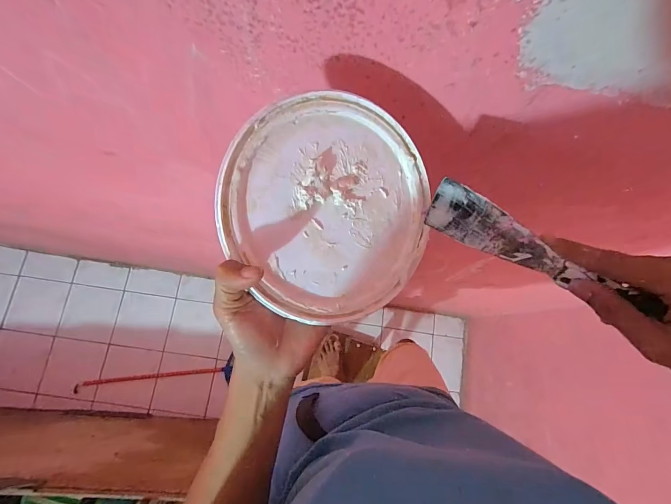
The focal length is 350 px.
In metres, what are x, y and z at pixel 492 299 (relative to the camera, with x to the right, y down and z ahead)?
(0.755, 0.229, 1.661)

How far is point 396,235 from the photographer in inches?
12.01

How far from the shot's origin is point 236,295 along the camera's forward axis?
0.788ft

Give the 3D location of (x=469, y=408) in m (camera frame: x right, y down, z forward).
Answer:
(0.706, 0.825, 1.826)

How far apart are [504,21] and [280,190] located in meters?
0.204

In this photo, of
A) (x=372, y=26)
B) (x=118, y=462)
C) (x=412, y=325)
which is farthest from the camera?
(x=412, y=325)

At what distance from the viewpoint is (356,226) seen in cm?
28.7

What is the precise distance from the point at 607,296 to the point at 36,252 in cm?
282.1

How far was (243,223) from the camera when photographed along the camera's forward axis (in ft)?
0.819

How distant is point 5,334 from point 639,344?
110.48 inches

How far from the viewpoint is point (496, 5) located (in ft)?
0.790

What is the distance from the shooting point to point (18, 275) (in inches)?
82.17

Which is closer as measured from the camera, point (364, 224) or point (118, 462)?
point (364, 224)

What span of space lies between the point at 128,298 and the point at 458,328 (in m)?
2.047

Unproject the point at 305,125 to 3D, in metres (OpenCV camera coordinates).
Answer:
(-0.023, -0.096, 0.263)

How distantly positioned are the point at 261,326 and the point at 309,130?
0.152 meters

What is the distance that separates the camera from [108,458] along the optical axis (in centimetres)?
143.1

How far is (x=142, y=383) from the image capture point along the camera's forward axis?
2.042m

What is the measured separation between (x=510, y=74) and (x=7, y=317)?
2.760 meters

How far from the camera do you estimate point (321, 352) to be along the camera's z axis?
1.285m

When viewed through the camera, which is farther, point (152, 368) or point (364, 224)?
point (152, 368)

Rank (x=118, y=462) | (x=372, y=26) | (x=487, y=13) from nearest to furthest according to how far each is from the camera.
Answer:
(x=487, y=13) < (x=372, y=26) < (x=118, y=462)
